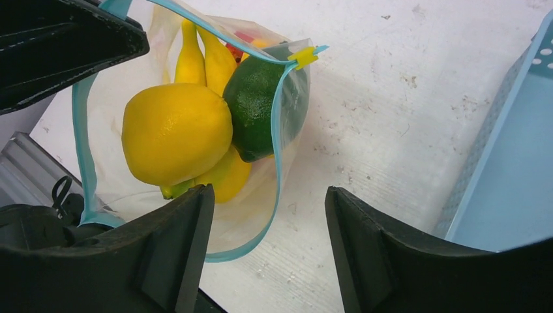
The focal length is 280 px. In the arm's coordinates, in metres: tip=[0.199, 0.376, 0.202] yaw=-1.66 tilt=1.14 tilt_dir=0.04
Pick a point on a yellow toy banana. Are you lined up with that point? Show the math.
Yellow toy banana: at (220, 59)
Spot straight below the gripper: (319, 211)
Offset right in the picture ≈ -0.076 m
Offset up in the picture ≈ 0.144 m
Picture right, in the arm's axes = (cos(yaw), sin(yaw)) = (cos(-1.66), sin(-1.66)) = (-0.089, -0.996)
Picture up, in the arm's axes = (-sin(yaw), cos(yaw)) = (0.996, -0.089)
Move = offset right × picture right + offset up × picture up = -0.076 × (-0.089, -0.996) + 0.144 × (0.996, -0.089) = (0.150, 0.063) m
New position = tip + move = (0.199, 0.376) + (0.150, 0.063) = (0.349, 0.439) m
Length of the move = √(0.150² + 0.063²) = 0.163 m
Lined up (within 0.02 m)? 0.163 ≥ 0.02, so no
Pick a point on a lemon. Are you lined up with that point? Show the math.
Lemon: at (177, 124)
Spot straight below the gripper: (319, 211)
Offset right in the picture ≈ -0.052 m
Offset up in the picture ≈ 0.039 m
Picture right, in the arm's axes = (cos(yaw), sin(yaw)) = (cos(-1.66), sin(-1.66)) = (-0.089, -0.996)
Picture up, in the arm's axes = (-sin(yaw), cos(yaw)) = (0.996, -0.089)
Move = offset right × picture right + offset up × picture up = -0.052 × (-0.089, -0.996) + 0.039 × (0.996, -0.089) = (0.043, 0.048) m
New position = tip + move = (0.199, 0.376) + (0.043, 0.048) = (0.242, 0.424) m
Length of the move = √(0.043² + 0.048²) = 0.064 m
Lined up (within 0.02 m)? 0.064 ≥ 0.02, so no
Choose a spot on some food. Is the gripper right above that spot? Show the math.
Food: at (227, 176)
Spot straight below the gripper: (319, 211)
Offset right in the picture ≈ -0.056 m
Offset up in the picture ≈ 0.022 m
Picture right, in the arm's axes = (cos(yaw), sin(yaw)) = (cos(-1.66), sin(-1.66)) = (-0.089, -0.996)
Picture up, in the arm's axes = (-sin(yaw), cos(yaw)) = (0.996, -0.089)
Move = offset right × picture right + offset up × picture up = -0.056 × (-0.089, -0.996) + 0.022 × (0.996, -0.089) = (0.027, 0.054) m
New position = tip + move = (0.199, 0.376) + (0.027, 0.054) = (0.226, 0.430) m
Length of the move = √(0.027² + 0.054²) = 0.060 m
Lined up (within 0.02 m)? 0.060 ≥ 0.02, so no
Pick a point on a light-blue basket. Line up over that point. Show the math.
Light-blue basket: at (496, 218)
Spot straight below the gripper: (319, 211)
Offset right in the picture ≈ 0.178 m
Offset up in the picture ≈ -0.012 m
Picture right, in the arm's axes = (cos(yaw), sin(yaw)) = (cos(-1.66), sin(-1.66)) = (-0.089, -0.996)
Picture up, in the arm's axes = (-sin(yaw), cos(yaw)) = (0.996, -0.089)
Move = offset right × picture right + offset up × picture up = 0.178 × (-0.089, -0.996) + (-0.012) × (0.996, -0.089) = (-0.028, -0.176) m
New position = tip + move = (0.199, 0.376) + (-0.028, -0.176) = (0.171, 0.200) m
Length of the move = √((-0.028)² + (-0.176)²) = 0.178 m
Lined up already (within 0.02 m)? 0.178 ≥ 0.02, so no
